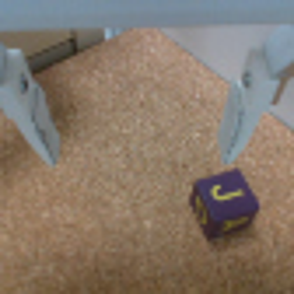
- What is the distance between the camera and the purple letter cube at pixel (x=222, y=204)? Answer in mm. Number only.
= 253
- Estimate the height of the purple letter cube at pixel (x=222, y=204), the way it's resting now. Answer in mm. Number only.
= 35
